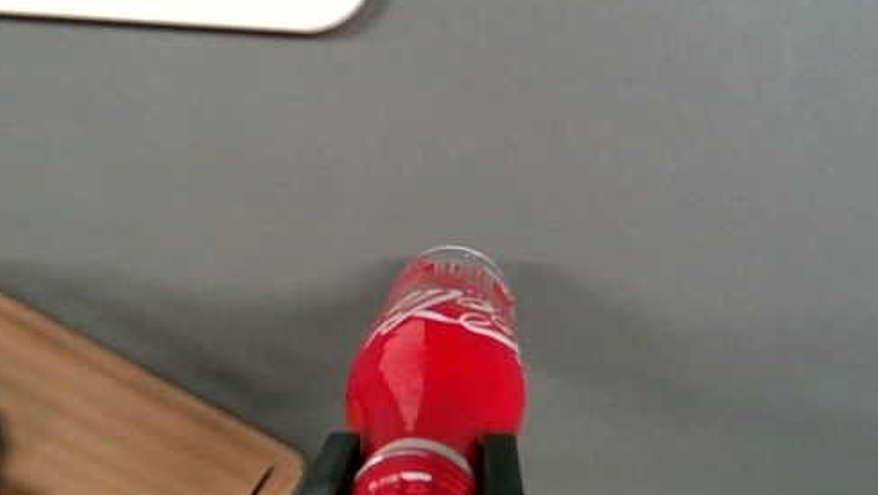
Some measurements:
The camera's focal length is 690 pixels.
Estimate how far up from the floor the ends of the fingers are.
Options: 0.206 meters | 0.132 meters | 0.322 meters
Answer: 0.206 meters
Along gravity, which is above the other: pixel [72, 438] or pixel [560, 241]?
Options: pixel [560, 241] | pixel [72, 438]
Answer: pixel [72, 438]
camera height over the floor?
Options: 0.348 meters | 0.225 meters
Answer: 0.348 meters
